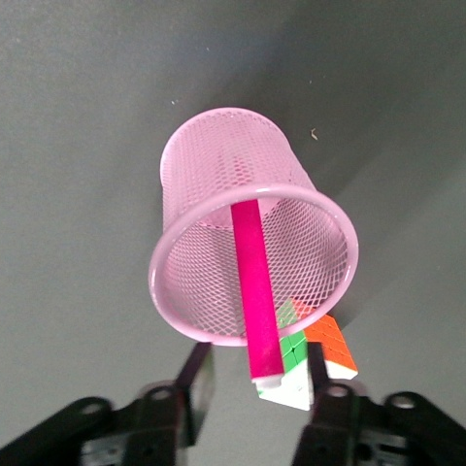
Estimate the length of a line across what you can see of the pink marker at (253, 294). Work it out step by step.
Actual size ~ 1.3 cm
Edges: (242, 296), (271, 292)
Size in pixels = sqrt((271 - 242)**2 + (296 - 292)**2) = 29 px
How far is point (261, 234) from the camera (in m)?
0.186
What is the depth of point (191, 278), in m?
0.193
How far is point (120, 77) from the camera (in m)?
0.187
